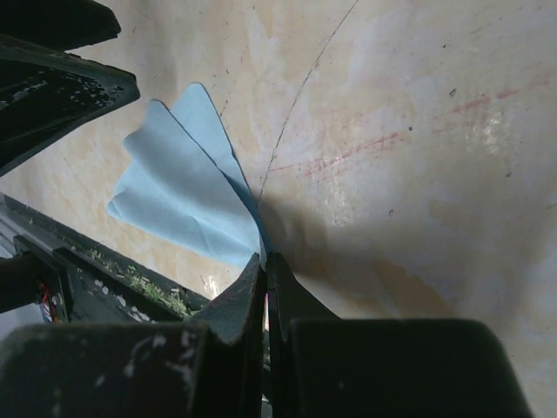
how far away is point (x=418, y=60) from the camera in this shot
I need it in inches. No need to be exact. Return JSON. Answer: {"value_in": 4}
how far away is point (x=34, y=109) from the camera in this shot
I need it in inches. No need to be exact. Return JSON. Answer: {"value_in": 5}
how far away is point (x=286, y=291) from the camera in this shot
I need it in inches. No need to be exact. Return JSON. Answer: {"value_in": 4}
